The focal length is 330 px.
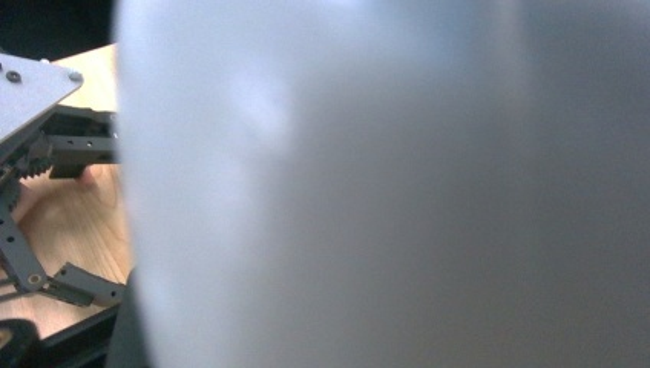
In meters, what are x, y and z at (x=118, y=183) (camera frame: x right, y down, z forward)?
(-0.166, 0.000, 0.267)

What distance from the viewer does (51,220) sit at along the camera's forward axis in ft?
0.804

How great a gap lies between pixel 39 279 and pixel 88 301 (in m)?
0.026

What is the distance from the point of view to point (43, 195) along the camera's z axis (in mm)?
259

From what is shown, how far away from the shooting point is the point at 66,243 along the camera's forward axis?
23.2 centimetres

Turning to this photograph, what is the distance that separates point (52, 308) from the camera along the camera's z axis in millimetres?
202

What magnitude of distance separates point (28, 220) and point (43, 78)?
5.69 inches

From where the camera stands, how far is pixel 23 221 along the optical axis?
0.802 ft

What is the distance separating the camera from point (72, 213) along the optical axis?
0.248 m

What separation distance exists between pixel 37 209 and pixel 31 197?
14mm

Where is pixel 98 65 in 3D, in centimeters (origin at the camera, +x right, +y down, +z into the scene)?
(-26.0, -13.6, 38.0)

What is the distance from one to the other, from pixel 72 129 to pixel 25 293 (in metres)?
0.103

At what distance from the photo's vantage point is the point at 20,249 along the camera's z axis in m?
0.171

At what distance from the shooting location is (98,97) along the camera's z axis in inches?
13.42

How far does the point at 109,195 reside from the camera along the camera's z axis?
10.20 inches

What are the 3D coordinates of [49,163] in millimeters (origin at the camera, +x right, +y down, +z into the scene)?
(-167, -12, 201)
